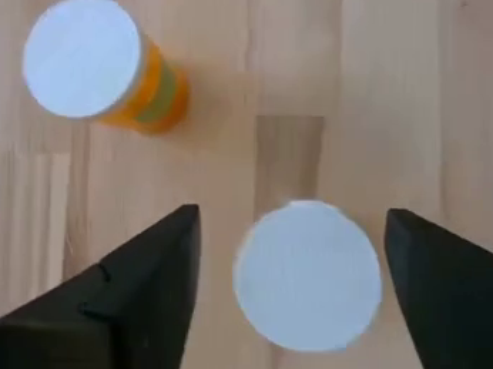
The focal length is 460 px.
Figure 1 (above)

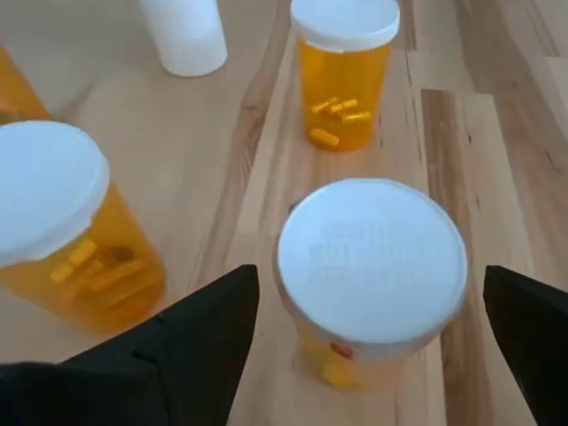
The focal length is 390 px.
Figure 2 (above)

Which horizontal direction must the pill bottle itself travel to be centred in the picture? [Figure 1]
Right.
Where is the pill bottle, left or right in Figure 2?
Left.
